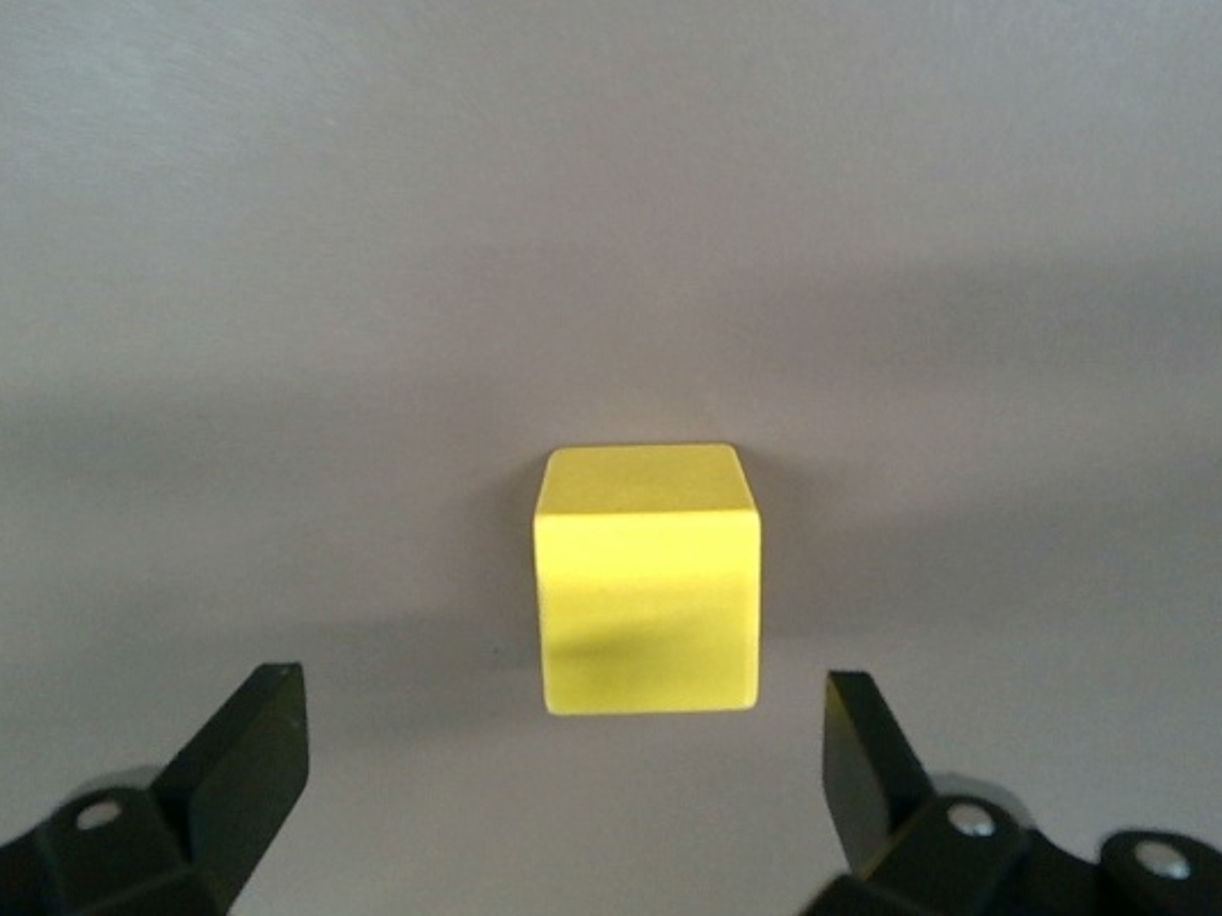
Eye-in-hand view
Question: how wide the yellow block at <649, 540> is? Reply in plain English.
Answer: 4.9 cm, roughly.

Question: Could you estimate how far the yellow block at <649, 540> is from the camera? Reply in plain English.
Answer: I'd estimate 19.2 cm.

